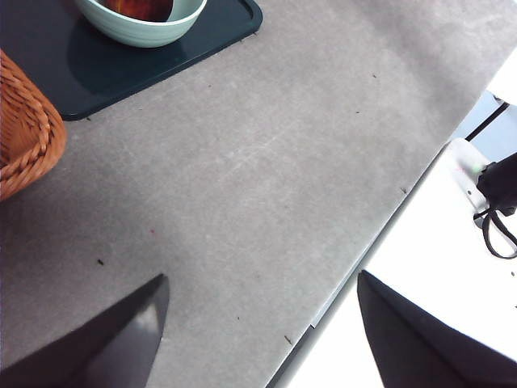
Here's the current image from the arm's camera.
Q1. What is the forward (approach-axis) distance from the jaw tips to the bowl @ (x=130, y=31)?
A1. About 23.1 centimetres.

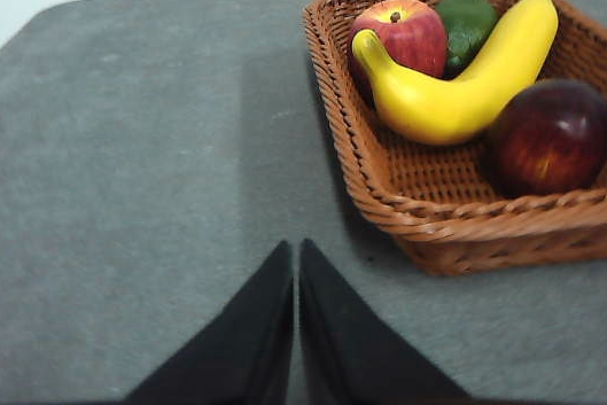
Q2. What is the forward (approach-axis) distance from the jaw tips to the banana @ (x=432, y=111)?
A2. About 17.5 centimetres.

